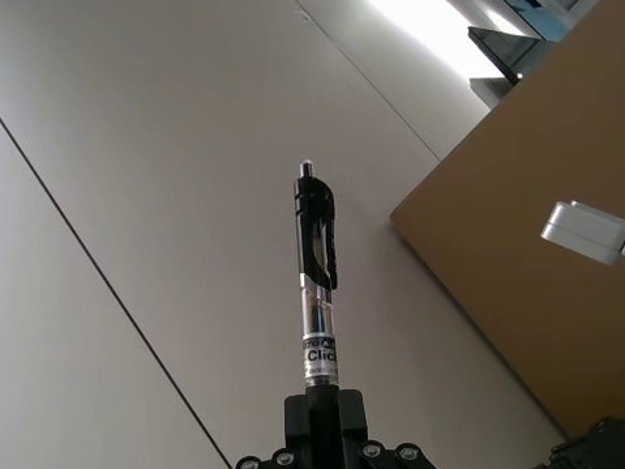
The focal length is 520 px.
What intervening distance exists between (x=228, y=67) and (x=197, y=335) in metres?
0.599

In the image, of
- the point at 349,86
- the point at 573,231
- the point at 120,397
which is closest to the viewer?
the point at 573,231

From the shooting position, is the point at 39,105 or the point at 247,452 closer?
the point at 247,452

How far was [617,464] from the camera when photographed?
29.8 cm

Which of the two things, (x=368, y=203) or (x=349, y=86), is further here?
(x=349, y=86)

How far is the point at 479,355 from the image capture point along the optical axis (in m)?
0.913

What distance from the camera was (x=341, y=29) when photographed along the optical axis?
1.369 m

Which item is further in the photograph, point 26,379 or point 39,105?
point 39,105

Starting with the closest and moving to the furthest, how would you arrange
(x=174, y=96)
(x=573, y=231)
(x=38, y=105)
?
(x=573, y=231) < (x=38, y=105) < (x=174, y=96)

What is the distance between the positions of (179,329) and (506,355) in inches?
23.28

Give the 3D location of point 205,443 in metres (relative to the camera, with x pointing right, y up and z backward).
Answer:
(-0.119, -0.233, -0.568)

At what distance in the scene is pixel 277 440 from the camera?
615 millimetres

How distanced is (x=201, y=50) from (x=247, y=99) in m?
0.141

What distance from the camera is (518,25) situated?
249.6 cm

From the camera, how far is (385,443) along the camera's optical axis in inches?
27.42

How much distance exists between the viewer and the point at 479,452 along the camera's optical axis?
778mm

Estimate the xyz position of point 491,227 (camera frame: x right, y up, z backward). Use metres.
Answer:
(0.298, 0.011, -0.862)

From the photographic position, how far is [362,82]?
129.5cm

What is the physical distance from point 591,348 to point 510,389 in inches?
6.13

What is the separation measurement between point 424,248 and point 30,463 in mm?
697

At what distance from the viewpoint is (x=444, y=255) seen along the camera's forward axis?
92.9 cm

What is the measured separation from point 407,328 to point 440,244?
0.559 feet

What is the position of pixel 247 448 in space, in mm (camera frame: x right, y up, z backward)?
(-75, -247, -589)
